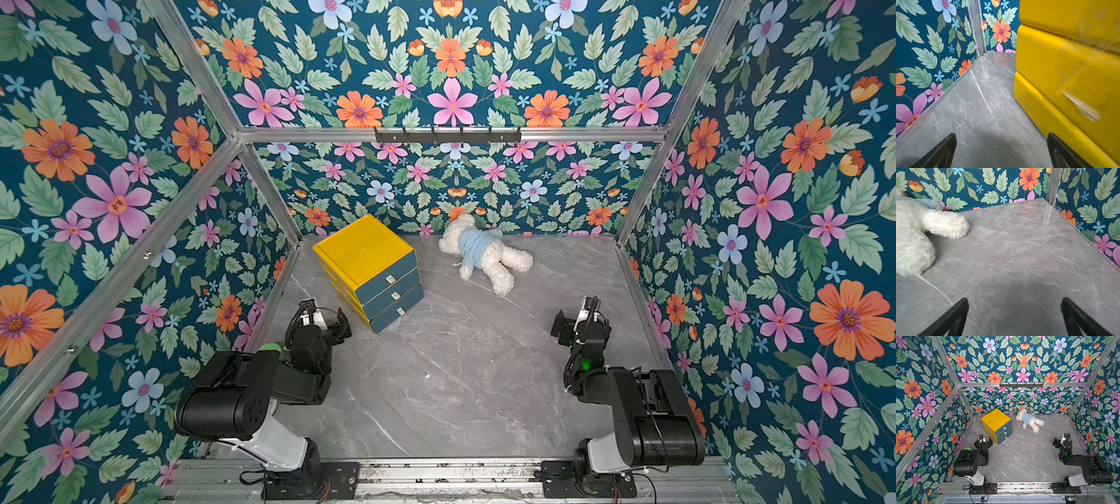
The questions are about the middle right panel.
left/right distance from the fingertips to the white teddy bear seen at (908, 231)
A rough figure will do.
Maybe 0.22 m to the left.
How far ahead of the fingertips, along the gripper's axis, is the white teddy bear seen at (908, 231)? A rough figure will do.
The white teddy bear seen at (908, 231): 0.13 m.
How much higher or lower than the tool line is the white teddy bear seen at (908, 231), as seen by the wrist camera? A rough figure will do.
0.03 m up in the wrist view.
